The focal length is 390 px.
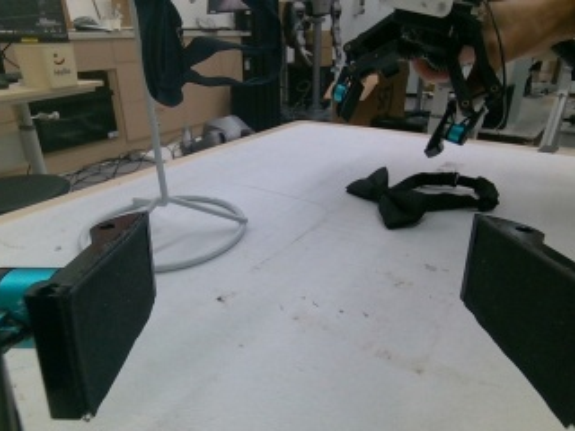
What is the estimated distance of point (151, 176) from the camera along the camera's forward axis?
457mm

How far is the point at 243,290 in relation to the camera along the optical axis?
252 millimetres

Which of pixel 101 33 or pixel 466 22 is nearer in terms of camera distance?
pixel 466 22

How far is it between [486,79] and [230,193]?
0.823 feet

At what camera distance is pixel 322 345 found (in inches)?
8.14

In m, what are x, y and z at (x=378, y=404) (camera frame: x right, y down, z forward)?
(0.040, 0.084, 0.174)

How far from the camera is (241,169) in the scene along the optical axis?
1.570 ft

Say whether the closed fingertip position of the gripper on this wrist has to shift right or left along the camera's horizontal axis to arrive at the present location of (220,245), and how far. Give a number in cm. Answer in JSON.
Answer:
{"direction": "left", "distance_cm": 5.8}

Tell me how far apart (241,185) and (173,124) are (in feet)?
9.31

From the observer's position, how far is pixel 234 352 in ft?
0.66

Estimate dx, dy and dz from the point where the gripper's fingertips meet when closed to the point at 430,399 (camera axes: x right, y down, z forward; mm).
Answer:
(60, 75, 63)

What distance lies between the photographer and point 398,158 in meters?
0.52

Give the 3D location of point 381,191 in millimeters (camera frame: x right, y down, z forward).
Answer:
(88, -23, 371)

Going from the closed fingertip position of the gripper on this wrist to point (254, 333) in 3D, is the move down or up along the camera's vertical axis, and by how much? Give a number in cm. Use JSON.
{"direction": "down", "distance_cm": 5.8}

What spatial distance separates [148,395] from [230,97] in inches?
134.79

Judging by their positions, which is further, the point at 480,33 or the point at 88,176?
the point at 88,176

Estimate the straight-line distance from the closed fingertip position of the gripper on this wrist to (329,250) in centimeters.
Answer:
18.8

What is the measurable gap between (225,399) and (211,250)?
139 mm

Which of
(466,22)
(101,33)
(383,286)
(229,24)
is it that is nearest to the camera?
(383,286)

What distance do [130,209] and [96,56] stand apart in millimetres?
2552

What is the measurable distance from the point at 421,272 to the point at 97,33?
2744mm

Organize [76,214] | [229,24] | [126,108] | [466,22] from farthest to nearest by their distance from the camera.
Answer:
[229,24]
[126,108]
[76,214]
[466,22]

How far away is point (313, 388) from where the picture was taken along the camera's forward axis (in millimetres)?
181

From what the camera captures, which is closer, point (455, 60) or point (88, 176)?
point (455, 60)

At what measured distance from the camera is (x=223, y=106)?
339.2cm

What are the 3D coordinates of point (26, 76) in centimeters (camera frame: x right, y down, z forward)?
(-94.5, -50.4, 135.8)

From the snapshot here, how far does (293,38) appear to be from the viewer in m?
3.36
